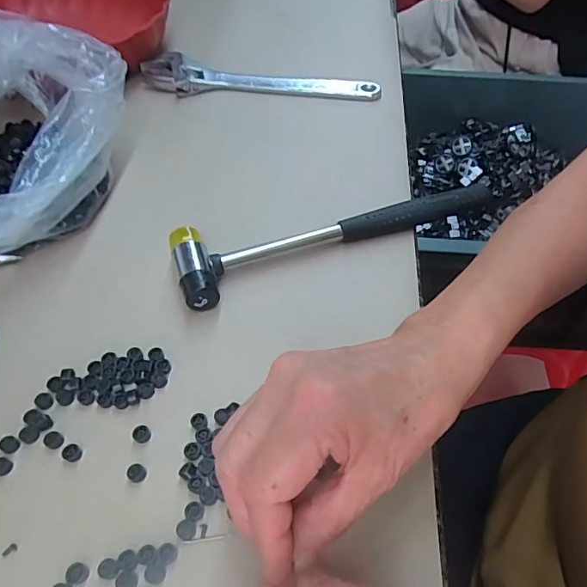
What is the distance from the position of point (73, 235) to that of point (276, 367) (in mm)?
254

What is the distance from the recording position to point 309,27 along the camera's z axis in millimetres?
696

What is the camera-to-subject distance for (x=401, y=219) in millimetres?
373

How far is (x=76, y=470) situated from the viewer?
0.902 ft

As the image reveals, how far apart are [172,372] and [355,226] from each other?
0.17 meters

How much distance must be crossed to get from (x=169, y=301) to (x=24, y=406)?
4.10 inches

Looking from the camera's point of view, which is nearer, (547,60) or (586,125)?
(586,125)

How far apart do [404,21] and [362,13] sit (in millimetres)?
533

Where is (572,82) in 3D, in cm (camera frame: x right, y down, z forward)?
(38.8, -29.1, 65.8)

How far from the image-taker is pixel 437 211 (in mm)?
377

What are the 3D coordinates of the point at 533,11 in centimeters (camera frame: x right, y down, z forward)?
(37.5, -43.7, 75.1)

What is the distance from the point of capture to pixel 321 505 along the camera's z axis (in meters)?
0.20

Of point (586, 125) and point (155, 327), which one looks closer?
point (155, 327)

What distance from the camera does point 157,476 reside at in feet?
0.88

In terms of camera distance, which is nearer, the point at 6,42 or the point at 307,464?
the point at 307,464

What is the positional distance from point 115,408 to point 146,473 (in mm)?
47

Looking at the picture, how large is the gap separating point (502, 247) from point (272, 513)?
201 millimetres

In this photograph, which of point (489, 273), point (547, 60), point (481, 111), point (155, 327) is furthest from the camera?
point (547, 60)

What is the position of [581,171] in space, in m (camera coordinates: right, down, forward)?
(0.190, -0.080, 0.310)

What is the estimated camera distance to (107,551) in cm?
24.6

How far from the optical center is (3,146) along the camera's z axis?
42.3 cm

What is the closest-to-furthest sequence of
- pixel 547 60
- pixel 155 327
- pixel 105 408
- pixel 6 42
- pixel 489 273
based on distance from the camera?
pixel 489 273, pixel 105 408, pixel 155 327, pixel 6 42, pixel 547 60

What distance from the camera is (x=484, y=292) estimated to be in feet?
0.81
